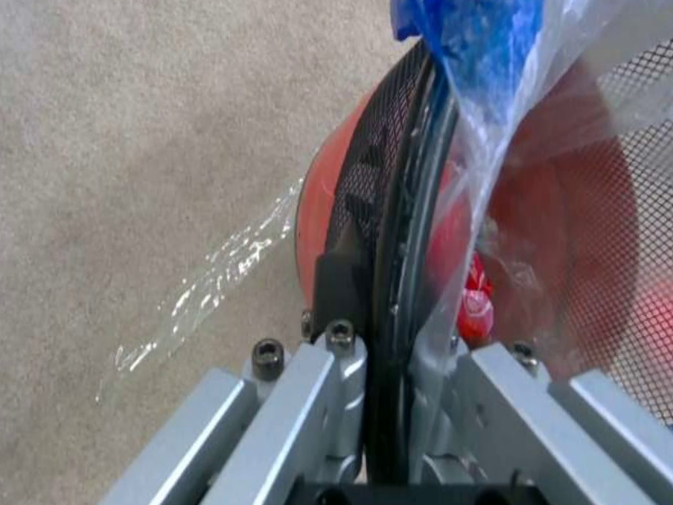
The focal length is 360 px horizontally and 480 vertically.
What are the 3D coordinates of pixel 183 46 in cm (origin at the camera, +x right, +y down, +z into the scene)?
(-19.2, -19.4, 44.6)

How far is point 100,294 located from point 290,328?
21.0 centimetres

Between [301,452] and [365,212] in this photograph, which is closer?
[301,452]

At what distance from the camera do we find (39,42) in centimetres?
42.7

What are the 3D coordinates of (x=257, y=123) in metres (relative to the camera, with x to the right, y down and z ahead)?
(-0.098, -0.120, 0.444)

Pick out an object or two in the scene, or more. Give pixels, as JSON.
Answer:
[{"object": "bin", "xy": [573, 224]}]

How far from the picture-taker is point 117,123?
0.423 metres

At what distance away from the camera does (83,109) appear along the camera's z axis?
1.380ft

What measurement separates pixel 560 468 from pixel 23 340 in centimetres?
48.9

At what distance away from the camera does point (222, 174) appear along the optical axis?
429 millimetres

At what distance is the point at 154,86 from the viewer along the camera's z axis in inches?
17.10

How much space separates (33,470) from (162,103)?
0.325 metres

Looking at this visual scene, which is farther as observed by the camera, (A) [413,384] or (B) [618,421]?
(A) [413,384]

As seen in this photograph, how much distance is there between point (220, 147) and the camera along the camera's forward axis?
1.421 feet

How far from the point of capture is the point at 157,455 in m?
0.067

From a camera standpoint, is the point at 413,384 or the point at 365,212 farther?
the point at 365,212

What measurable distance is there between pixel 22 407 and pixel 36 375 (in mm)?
26

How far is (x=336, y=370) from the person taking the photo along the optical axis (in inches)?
3.52
